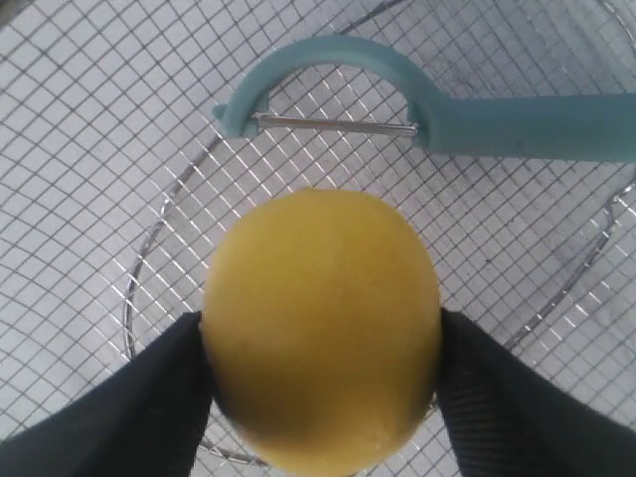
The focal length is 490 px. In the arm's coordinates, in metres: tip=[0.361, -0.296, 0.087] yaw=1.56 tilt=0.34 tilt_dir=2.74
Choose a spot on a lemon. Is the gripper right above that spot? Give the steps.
Lemon: pixel (323, 322)
Spot straight below the gripper: (323, 346)
Offset right in the picture ~ -0.004 m
Offset up in the picture ~ 0.012 m
Picture right, in the arm's axes = (cos(yaw), sin(yaw)) = (cos(1.56), sin(1.56)) = (0.011, 1.000)
Picture up, in the arm's axes = (-sin(yaw), cos(yaw)) = (-1.000, 0.011)
Move = offset right * picture right + offset up * picture up = -0.004 * (0.011, 1.000) + 0.012 * (-1.000, 0.011) = (-0.012, -0.004) m
New position = tip + move = (0.361, -0.296) + (-0.012, -0.004) = (0.349, -0.300) m
Length of the move = sqrt((-0.012)**2 + (-0.004)**2) = 0.013 m
Lined up (within 0.02 m)? 0.013 < 0.02, so yes
